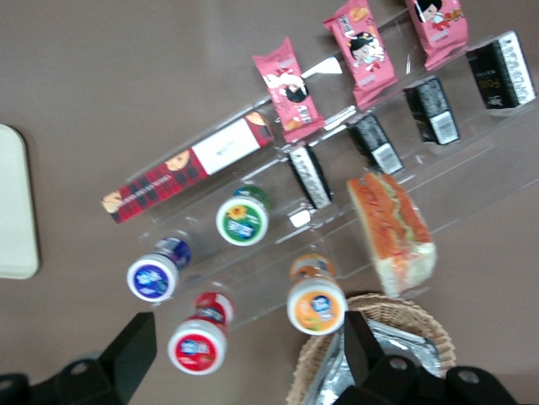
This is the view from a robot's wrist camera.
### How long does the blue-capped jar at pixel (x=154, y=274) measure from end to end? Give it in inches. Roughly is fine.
Roughly 3 in.

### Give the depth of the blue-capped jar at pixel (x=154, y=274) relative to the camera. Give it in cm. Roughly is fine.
That's 37 cm.

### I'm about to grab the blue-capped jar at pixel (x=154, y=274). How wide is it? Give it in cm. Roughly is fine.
That'd be about 5 cm.

